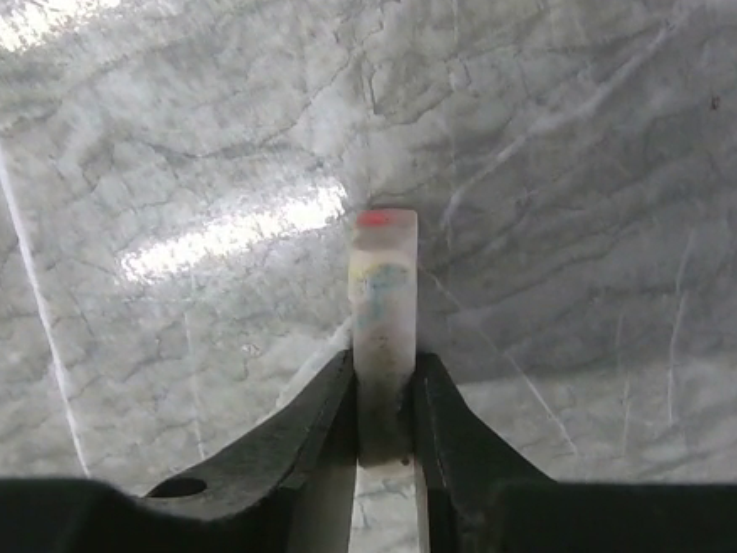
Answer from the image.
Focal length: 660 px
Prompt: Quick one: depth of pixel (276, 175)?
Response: It's 0.132 m away.

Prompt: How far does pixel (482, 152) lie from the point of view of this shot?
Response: Somewhere near 0.124 m.

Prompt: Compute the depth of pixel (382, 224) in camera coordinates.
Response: About 0.129 m.

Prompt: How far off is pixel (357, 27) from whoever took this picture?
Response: Around 0.116 m.

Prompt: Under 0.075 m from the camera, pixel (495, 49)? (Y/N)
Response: N

